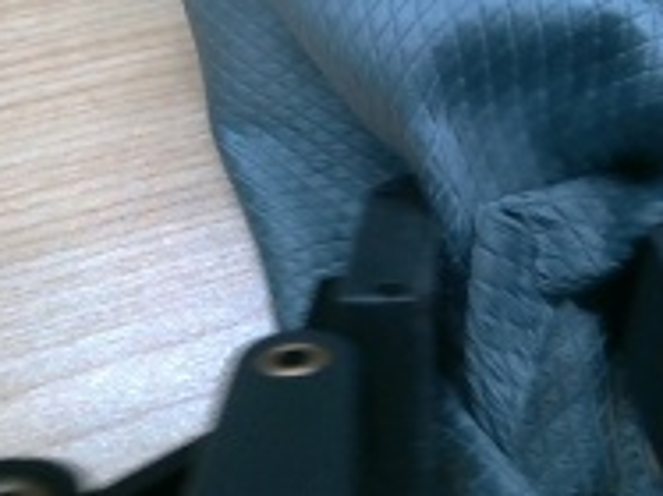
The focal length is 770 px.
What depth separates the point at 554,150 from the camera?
0.293 ft

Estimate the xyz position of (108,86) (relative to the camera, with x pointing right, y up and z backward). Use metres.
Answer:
(-0.039, 0.029, -0.141)

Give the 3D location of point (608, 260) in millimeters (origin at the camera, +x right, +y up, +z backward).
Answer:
(32, -2, -85)

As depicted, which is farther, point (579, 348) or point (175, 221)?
point (175, 221)

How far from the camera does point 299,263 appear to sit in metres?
0.102

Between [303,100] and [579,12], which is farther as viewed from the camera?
[303,100]

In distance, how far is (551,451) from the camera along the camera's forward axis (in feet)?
0.284

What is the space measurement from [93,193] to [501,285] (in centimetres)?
7.4

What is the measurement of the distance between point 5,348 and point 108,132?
0.126 ft

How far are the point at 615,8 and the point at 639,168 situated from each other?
1.9 centimetres

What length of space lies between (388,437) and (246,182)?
4.5cm

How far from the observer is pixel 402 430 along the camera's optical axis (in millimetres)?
74

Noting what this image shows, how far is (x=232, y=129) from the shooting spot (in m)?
0.112

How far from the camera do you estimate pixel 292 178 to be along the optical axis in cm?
10.6

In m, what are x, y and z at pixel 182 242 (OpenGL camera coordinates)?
(-0.023, 0.001, -0.125)

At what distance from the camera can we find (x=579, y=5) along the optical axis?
0.080 meters

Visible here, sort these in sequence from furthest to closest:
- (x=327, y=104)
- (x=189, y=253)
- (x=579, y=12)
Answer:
(x=189, y=253) > (x=327, y=104) > (x=579, y=12)

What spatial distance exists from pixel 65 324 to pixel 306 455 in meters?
0.072

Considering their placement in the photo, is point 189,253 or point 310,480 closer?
point 310,480

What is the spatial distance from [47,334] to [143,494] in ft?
0.197

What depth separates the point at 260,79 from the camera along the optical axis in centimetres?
10.7

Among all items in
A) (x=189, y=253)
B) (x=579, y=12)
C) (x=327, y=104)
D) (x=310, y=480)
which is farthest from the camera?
(x=189, y=253)

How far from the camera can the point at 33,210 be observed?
0.433 feet
